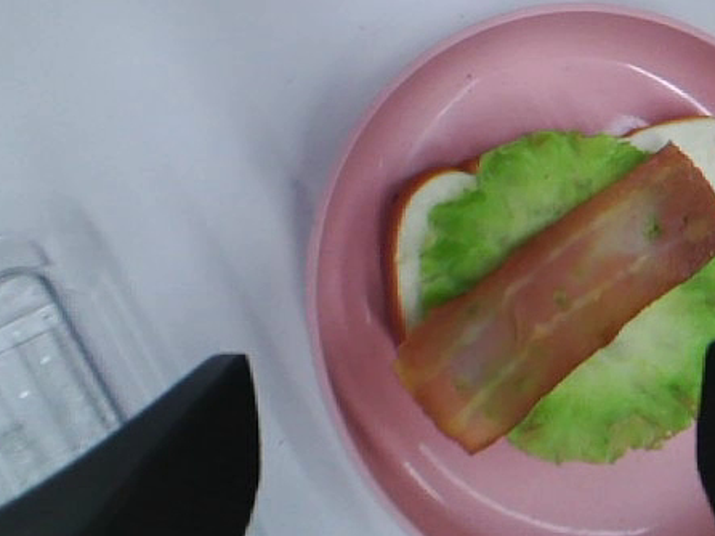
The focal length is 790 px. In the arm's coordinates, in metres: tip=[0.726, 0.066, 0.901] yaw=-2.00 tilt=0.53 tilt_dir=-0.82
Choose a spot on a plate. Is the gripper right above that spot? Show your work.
Plate: at (621, 535)
Going straight down, the gripper lands at: (363, 341)
Error right in the image ≈ 0.094 m
Error up in the image ≈ -0.068 m
Image right, in the arm's axes = (cos(yaw), sin(yaw)) = (cos(-2.00), sin(-2.00)) = (-0.416, -0.909)
Image up, in the arm's axes = (-sin(yaw), cos(yaw)) = (0.909, -0.416)
Move = error right × image right + error up × image up = 0.094 × (-0.416, -0.909) + (-0.068) × (0.909, -0.416) = (-0.101, -0.057) m
Goal = tip + move = (0.726, 0.066) + (-0.101, -0.057) = (0.625, 0.009) m
Distance to move = √((-0.101)² + (-0.057)²) = 0.116 m
Lined up (within 0.02 m)? 0.116 ≥ 0.02, so no
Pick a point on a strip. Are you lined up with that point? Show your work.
Strip: at (492, 350)
Going straight down, the gripper lands at: (363, 341)
Error right in the image ≈ 0.039 m
Error up in the image ≈ -0.002 m
Image right, in the arm's axes = (cos(yaw), sin(yaw)) = (cos(-2.00), sin(-2.00)) = (-0.416, -0.909)
Image up, in the arm's axes = (-sin(yaw), cos(yaw)) = (0.909, -0.416)
Move = error right × image right + error up × image up = 0.039 × (-0.416, -0.909) + (-0.002) × (0.909, -0.416) = (-0.018, -0.035) m
Goal = tip + move = (0.726, 0.066) + (-0.018, -0.035) = (0.708, 0.031) m
Distance to move = √((-0.018)² + (-0.035)²) = 0.039 m
Lined up (within 0.02 m)? 0.039 ≥ 0.02, so no
